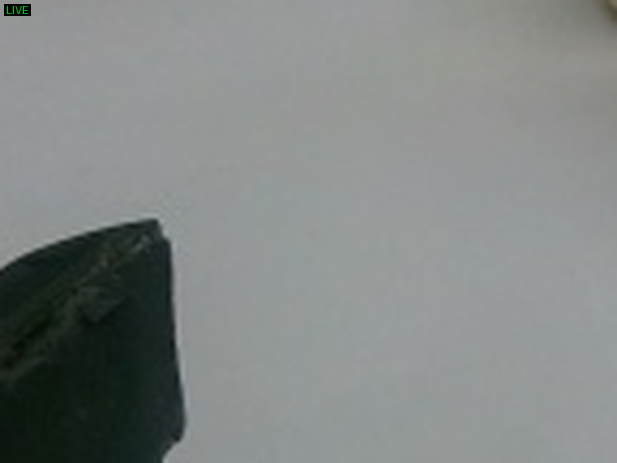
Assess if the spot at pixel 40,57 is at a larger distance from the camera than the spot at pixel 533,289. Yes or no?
yes
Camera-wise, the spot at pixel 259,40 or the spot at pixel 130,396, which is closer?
the spot at pixel 130,396
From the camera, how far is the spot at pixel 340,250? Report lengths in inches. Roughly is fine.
10 inches
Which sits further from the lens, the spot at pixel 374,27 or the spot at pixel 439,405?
the spot at pixel 374,27
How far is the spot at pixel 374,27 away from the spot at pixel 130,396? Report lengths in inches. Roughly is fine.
11 inches
